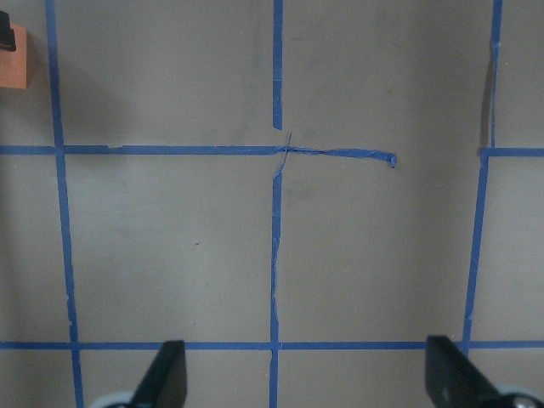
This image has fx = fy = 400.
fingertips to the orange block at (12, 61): 0.428m
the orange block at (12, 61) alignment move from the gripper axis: left 0.285m, then up 0.180m
